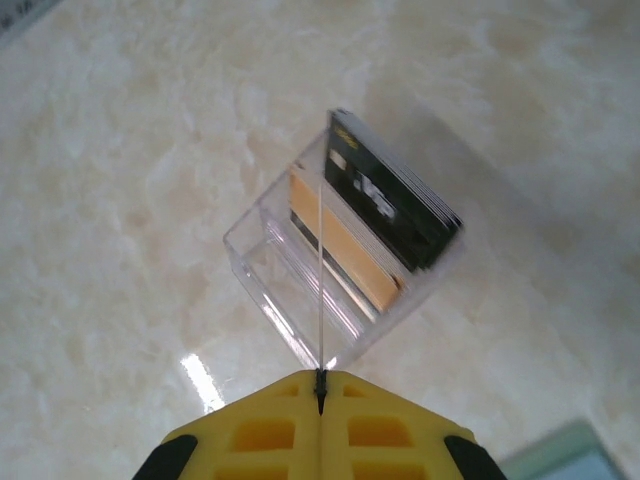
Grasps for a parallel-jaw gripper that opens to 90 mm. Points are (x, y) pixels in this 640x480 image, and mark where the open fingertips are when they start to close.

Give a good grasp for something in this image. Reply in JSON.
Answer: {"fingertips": [[313, 266], [378, 214]]}

